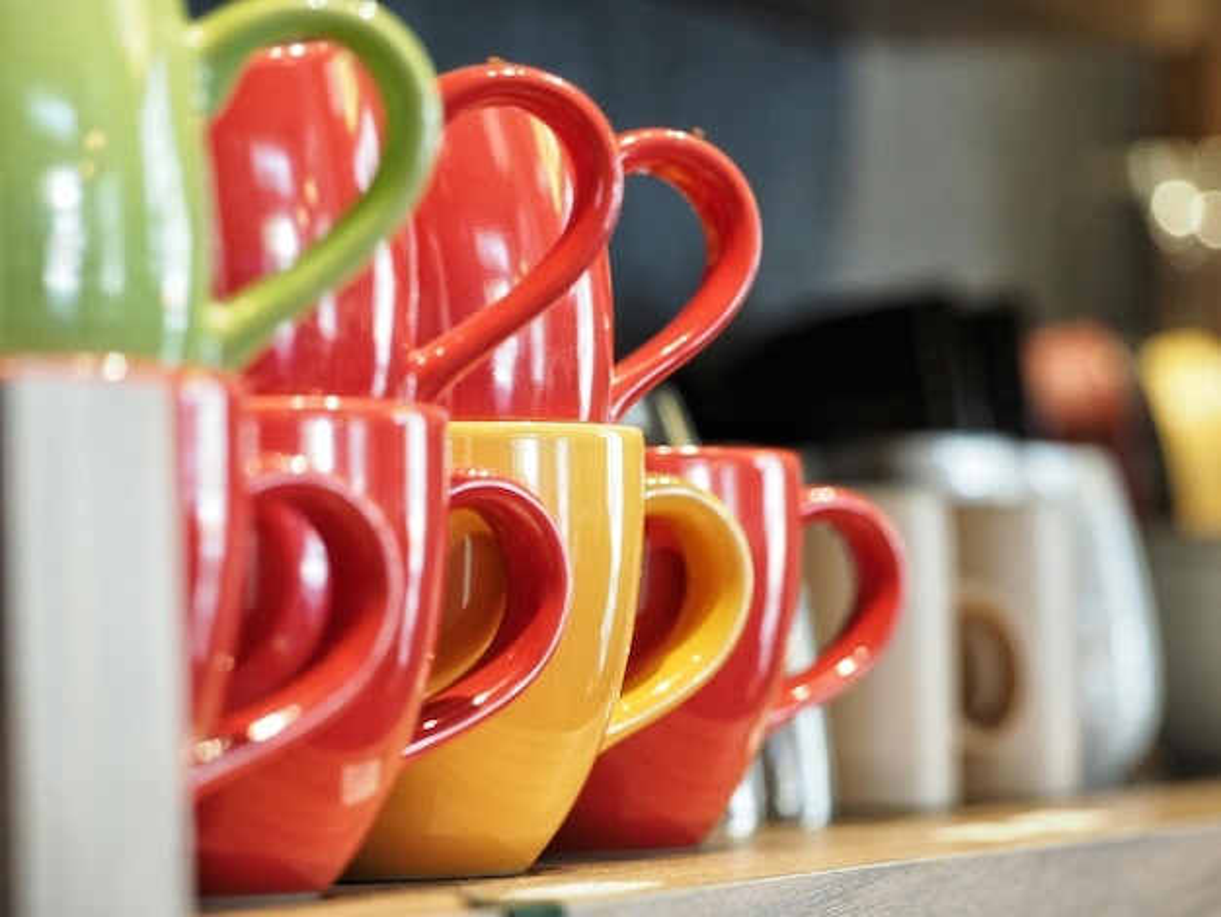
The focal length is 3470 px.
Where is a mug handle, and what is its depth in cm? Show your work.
Position in the image: (574, 237)
Endpoints: (433, 400), (570, 84)
Apparent span = √((570 - 433)² + (400 - 84)²) = 344 px
Physical span ≈ 7.6 cm
Distance from the camera = focal length · physical span / apparent span = 3470 · 7.6 / 344 = 76.7 cm
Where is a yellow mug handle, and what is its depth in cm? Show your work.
Position in the image: (697, 609)
Endpoints: (658, 718), (714, 496)
Apparent span = √((714 - 658)² + (718 - 496)²) = 229 px
Physical span ≈ 5.5 cm
Distance from the camera = focal length · physical span / apparent span = 3470 · 5.5 / 229 = 83.3 cm
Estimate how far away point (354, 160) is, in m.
0.755
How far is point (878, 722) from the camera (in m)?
1.081
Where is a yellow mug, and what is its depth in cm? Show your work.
Position in the image: (588, 664)
Endpoints: (455, 875), (658, 477)
Apparent span = √((658 - 455)² + (875 - 477)²) = 447 px
Physical span ≈ 10.0 cm
Distance from the camera = focal length · physical span / apparent span = 3470 · 10.0 / 447 = 77.6 cm
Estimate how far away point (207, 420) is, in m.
0.635
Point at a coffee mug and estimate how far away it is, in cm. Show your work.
Position in the image: (387, 677)
Endpoints: (266, 892), (445, 420)
Apparent span = √((445 - 266)² + (892 - 420)²) = 505 px
Physical span ≈ 10.2 cm
Distance from the camera = focal length · physical span / apparent span = 3470 · 10.2 / 505 = 70.1 cm
